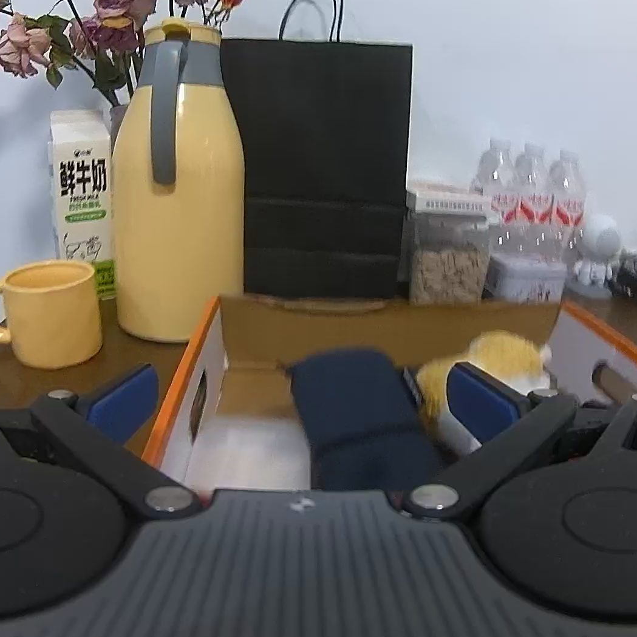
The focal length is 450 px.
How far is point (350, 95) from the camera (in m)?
0.515
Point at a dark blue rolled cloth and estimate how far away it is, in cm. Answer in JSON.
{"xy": [354, 413], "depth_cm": 24.0}
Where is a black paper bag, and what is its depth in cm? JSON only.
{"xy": [324, 164], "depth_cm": 53.7}
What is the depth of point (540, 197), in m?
0.610
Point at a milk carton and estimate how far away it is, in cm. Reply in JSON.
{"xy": [82, 194], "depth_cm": 48.3}
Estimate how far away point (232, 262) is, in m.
0.456
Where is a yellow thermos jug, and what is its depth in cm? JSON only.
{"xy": [178, 212], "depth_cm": 40.0}
